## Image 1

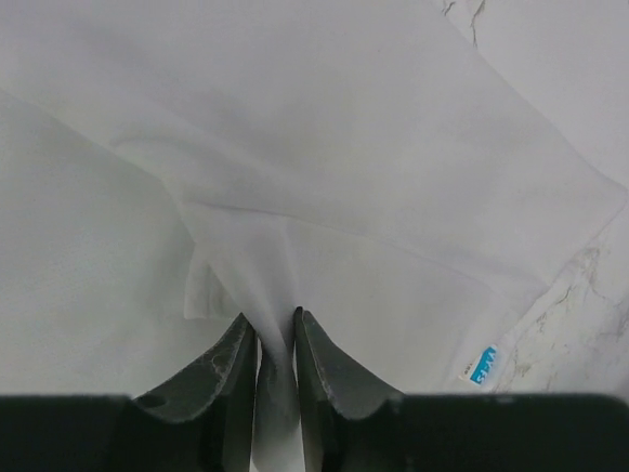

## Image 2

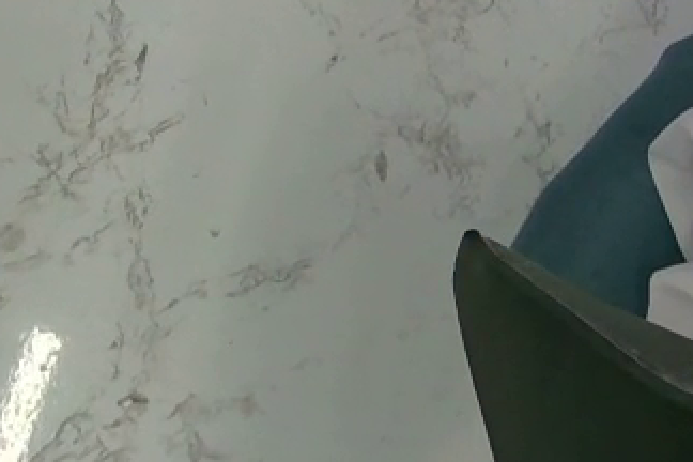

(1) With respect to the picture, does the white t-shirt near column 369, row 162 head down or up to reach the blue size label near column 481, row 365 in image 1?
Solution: Down.
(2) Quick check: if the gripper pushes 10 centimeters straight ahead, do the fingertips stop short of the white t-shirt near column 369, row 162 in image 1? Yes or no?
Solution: No.
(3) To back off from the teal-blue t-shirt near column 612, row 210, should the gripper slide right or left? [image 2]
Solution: Left.
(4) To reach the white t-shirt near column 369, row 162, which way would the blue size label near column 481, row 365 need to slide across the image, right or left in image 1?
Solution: Left.
